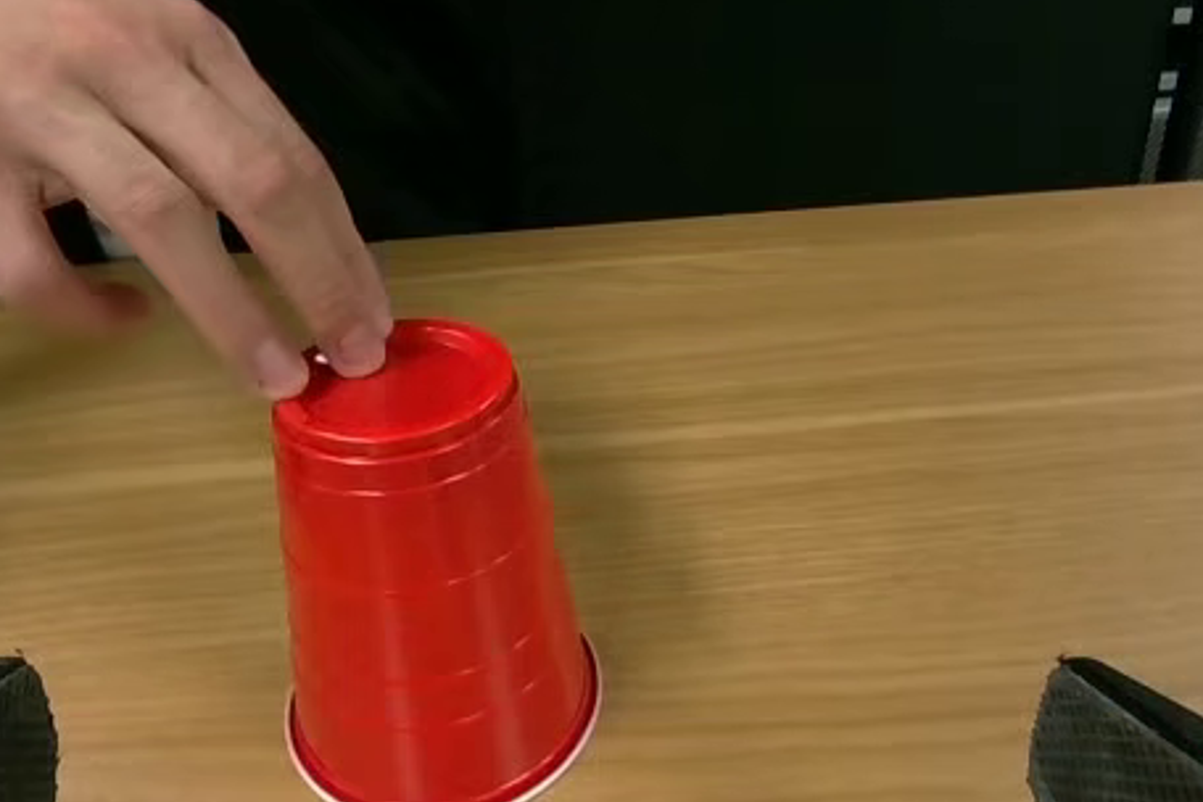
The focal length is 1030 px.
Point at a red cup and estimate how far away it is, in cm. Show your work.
Location: (444, 700)
Opposite edges: (288, 581), (562, 567)
Span in pixels = sqrt((562 - 288)^2 + (581 - 567)^2) = 274 px
Real span ≈ 7.4 cm
Distance = focal length * real span / span in pixels = 1030 * 7.4 / 274 = 27.8 cm
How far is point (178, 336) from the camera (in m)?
0.54
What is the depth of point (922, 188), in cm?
99.9
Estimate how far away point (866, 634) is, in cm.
32.7
